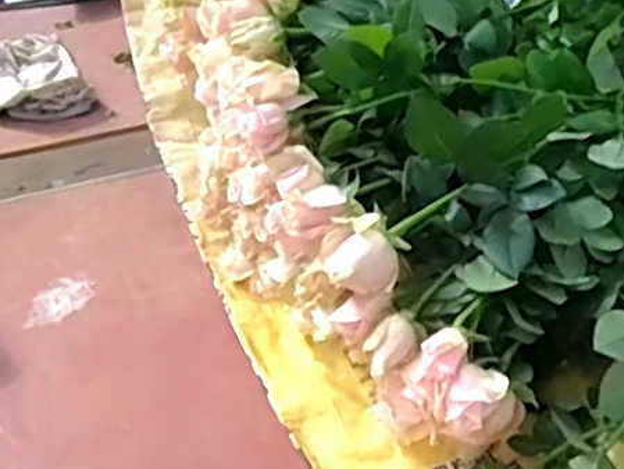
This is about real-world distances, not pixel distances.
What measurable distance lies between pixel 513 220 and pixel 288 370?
226mm

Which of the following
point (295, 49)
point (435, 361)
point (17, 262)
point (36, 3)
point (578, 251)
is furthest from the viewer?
point (36, 3)

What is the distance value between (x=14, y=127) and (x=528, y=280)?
2.465 ft

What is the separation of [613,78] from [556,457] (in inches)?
12.33

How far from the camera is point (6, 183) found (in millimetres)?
2427

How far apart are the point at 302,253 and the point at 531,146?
0.19 m

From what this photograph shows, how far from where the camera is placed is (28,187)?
8.072ft

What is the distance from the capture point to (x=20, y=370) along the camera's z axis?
722 mm

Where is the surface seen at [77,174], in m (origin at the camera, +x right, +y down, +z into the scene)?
(-0.726, -0.185, 2.508)

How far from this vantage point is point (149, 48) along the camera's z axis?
36.59 inches

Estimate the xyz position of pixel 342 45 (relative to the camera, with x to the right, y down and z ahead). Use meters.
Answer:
(0.023, -0.142, 0.596)

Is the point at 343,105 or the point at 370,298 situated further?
the point at 343,105

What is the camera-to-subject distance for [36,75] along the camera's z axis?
107.6 centimetres

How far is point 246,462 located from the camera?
608mm

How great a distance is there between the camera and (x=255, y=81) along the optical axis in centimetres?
59.0

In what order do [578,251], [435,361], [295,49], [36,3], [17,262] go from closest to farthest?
[435,361]
[578,251]
[295,49]
[17,262]
[36,3]

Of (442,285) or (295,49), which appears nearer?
(442,285)

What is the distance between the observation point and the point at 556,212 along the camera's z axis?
0.60 metres

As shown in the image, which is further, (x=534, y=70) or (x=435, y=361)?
(x=534, y=70)

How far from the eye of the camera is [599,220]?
581 millimetres

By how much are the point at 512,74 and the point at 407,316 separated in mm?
232

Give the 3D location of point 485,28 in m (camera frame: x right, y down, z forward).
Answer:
(0.145, -0.171, 0.654)

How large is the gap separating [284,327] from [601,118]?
322mm
